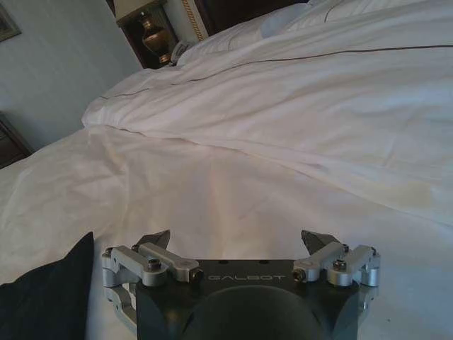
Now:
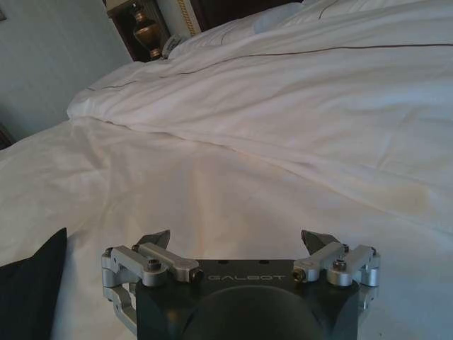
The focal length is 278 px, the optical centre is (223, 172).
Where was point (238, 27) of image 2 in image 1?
[244, 31]
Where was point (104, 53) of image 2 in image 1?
[114, 61]
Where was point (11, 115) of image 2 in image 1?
[28, 126]
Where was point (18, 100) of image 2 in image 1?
[34, 110]
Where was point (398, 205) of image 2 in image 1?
[403, 202]
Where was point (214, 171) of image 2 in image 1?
[228, 174]
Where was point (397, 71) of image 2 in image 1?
[400, 73]
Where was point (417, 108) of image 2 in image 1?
[420, 109]
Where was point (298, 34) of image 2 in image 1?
[304, 38]
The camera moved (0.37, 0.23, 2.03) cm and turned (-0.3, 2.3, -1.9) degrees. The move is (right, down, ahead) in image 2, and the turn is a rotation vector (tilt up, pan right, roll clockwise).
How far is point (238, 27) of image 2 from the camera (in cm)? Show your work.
Same point in image 1: (244, 31)
Lens distortion: small
Corrected for the turn = (244, 31) rotated by (0.3, -2.3, 1.9) degrees = (238, 30)
Shift in y = 30 - 27 = 3 px, too small to triangulate
Depth ~ 128.3 cm
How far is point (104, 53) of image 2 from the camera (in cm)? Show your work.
Same point in image 1: (114, 61)
Lens distortion: small
Corrected for the turn = (114, 61) rotated by (0.3, -2.3, 1.9) degrees = (105, 54)
Shift in x = 105 - 104 = 1 px, too small to triangulate
Depth ~ 316.0 cm
